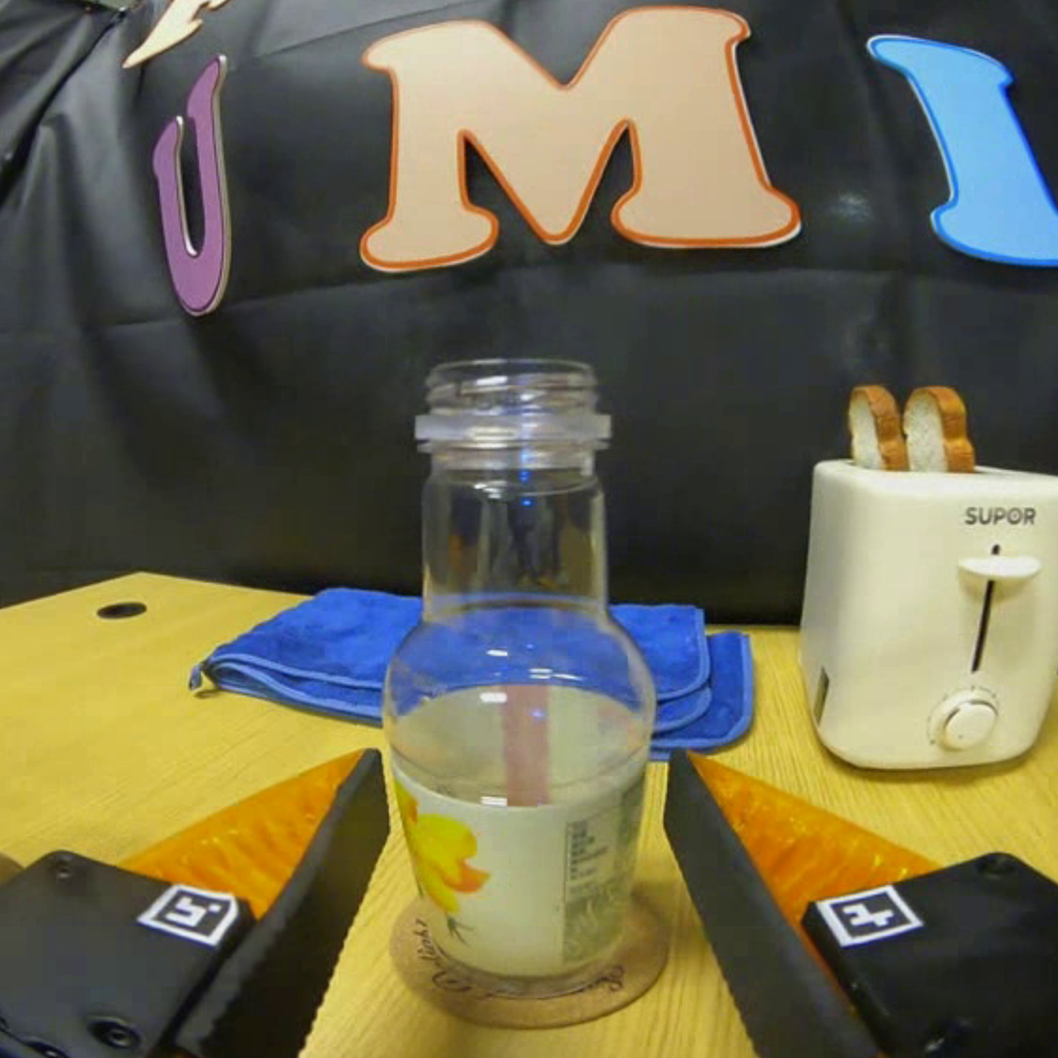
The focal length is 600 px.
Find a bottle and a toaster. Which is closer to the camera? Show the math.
Bottle: pixel (519, 716), depth ≈ 10.7 cm
Toaster: pixel (936, 613), depth ≈ 21.7 cm
Comparison: 10.7 < 21.7
Closer: bottle
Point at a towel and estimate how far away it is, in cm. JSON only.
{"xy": [341, 649], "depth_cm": 40.4}
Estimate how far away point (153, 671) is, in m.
0.387
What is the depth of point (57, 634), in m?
0.442
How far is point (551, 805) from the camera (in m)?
0.106
